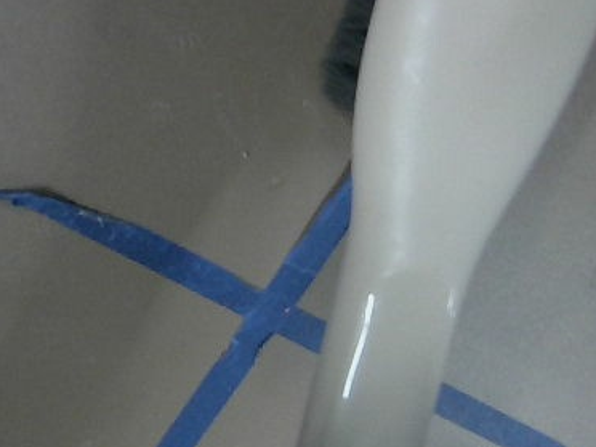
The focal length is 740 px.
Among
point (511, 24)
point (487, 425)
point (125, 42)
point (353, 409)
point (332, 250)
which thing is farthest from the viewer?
point (487, 425)

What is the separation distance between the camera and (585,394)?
0.226 meters

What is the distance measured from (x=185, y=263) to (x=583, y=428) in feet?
0.431

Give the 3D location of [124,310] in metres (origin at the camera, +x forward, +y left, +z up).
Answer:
(0.198, 0.047, -0.024)

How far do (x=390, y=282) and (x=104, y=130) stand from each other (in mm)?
80

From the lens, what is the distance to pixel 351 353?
0.148 metres

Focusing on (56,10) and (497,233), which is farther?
(497,233)

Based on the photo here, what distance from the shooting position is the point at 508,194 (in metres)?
0.144

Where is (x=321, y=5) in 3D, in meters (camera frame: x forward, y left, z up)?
(0.172, -0.005, 0.051)

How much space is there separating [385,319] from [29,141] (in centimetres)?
9.6

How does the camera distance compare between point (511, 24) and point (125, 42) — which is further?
point (125, 42)

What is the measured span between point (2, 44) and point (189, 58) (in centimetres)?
4.4

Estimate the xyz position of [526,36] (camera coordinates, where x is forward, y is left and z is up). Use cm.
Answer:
(13.0, -3.9, 3.2)

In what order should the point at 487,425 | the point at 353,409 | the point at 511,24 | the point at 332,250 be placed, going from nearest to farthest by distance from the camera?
the point at 511,24 → the point at 353,409 → the point at 332,250 → the point at 487,425

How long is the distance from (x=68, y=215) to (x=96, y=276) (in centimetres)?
1.9

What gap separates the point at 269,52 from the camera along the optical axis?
17.5cm

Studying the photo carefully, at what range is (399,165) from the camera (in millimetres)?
136

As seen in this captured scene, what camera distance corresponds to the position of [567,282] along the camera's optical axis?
0.210m

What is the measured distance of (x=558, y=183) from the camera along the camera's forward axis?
0.198 m

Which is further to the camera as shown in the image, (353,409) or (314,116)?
(314,116)

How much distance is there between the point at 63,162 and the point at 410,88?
0.305 feet

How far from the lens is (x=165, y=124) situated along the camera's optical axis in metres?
0.179

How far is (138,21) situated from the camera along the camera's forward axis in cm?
16.9
